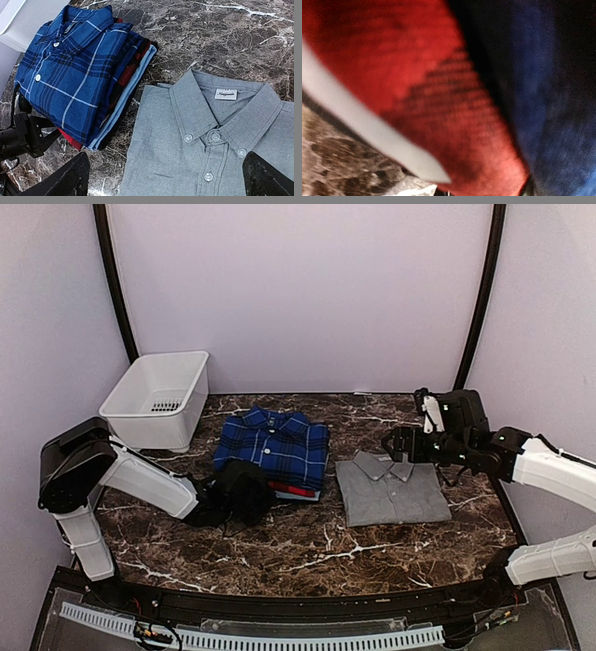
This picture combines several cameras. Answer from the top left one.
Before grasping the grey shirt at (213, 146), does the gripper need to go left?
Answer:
no
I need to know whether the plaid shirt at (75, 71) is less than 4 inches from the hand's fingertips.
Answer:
no
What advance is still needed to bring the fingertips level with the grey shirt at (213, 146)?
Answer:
4.0 inches
